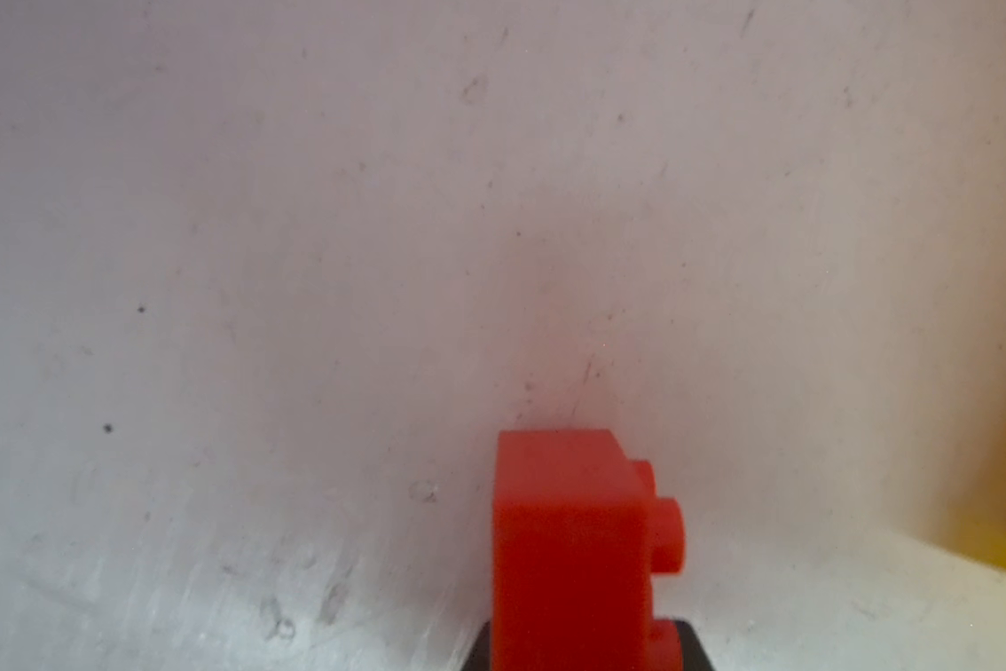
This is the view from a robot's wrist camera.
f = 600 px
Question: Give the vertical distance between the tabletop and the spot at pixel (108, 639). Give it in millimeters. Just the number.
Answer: 0

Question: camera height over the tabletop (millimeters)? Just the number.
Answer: 101

